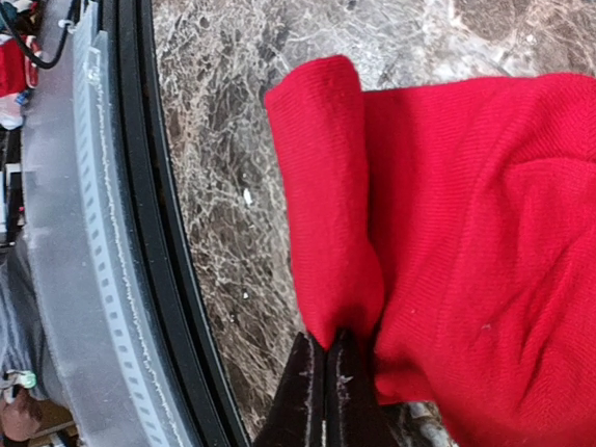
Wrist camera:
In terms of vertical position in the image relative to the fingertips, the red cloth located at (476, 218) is further up.
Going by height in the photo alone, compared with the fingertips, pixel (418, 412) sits lower.
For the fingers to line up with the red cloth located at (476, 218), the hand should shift 0.028 meters right.
